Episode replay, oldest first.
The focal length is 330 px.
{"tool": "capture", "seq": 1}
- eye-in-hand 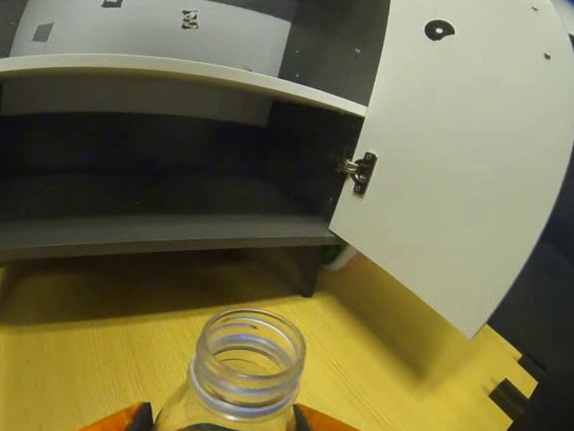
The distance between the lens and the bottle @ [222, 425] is 9.1 cm.
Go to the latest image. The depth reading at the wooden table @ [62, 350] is 24.1 cm.
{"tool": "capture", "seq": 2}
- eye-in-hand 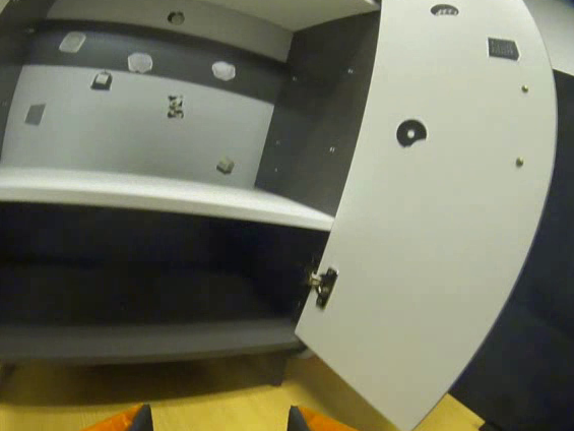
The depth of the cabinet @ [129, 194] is 26.4 cm.
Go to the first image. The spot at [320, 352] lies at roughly 35.0 cm from the camera.
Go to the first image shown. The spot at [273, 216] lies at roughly 40.5 cm from the camera.
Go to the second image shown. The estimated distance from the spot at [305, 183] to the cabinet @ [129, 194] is 29.1 cm.
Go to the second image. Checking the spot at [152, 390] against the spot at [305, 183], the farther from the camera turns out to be the spot at [305, 183].
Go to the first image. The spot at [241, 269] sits 47.9 cm from the camera.
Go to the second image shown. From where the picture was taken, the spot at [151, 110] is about 49.8 cm away.
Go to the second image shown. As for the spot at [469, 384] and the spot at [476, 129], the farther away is the spot at [469, 384].
